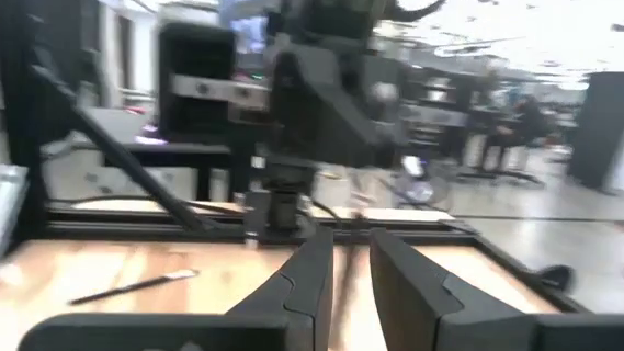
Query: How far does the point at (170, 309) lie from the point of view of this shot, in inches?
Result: 15.5 inches
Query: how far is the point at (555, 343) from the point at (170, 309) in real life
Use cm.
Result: 42.3 centimeters
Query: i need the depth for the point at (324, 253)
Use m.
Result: 0.085 meters
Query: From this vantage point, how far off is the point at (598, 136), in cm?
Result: 445.3 centimeters
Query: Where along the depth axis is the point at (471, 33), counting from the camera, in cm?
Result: 467.5 centimeters
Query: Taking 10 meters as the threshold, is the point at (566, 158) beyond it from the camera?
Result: no
